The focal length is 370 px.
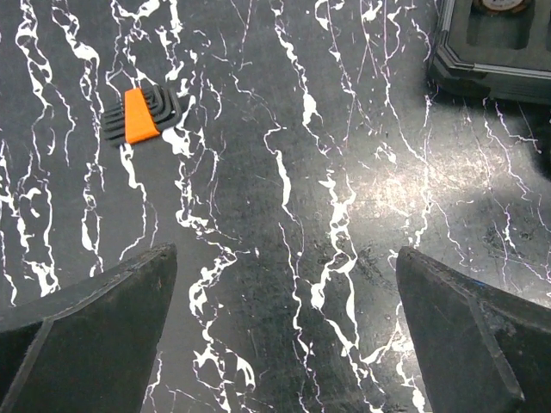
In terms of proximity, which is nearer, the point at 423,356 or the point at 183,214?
the point at 423,356

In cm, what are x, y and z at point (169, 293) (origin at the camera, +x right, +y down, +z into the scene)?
(-4.1, 3.4, 14.7)

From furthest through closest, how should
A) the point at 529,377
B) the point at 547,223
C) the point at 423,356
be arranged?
the point at 547,223 > the point at 423,356 > the point at 529,377

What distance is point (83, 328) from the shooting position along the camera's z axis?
0.281ft

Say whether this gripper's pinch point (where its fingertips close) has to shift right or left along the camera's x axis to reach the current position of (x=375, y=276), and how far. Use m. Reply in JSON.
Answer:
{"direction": "right", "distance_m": 0.078}

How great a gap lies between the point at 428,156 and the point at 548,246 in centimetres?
11.4

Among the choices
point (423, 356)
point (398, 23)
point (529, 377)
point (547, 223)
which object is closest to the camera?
point (529, 377)

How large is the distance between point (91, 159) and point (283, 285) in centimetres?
22.4

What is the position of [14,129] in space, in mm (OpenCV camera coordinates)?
(-270, -80, 392)

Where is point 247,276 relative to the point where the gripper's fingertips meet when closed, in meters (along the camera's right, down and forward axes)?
(-0.028, 0.042, 0.174)

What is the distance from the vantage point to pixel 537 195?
281mm

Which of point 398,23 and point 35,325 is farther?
point 398,23

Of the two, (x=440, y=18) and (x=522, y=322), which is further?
(x=440, y=18)

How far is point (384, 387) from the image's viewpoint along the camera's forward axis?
28.9 centimetres

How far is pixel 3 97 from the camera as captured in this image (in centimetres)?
40.0

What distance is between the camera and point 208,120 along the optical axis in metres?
0.35

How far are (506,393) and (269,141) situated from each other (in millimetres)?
283

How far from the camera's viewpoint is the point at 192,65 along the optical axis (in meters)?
0.36

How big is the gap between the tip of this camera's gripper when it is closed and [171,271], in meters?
0.04

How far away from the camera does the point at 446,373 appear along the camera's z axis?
3.95 inches

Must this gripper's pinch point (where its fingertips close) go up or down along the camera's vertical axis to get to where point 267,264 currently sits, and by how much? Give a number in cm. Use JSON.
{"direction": "down", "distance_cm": 3.1}

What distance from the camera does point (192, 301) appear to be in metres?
0.33

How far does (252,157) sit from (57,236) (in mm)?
208

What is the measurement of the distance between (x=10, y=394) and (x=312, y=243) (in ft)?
0.86

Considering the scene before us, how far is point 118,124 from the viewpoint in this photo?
0.36 m

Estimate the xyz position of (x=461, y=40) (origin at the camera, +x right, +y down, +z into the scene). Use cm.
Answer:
(13.2, -11.7, 25.7)

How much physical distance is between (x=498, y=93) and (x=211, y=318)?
297mm
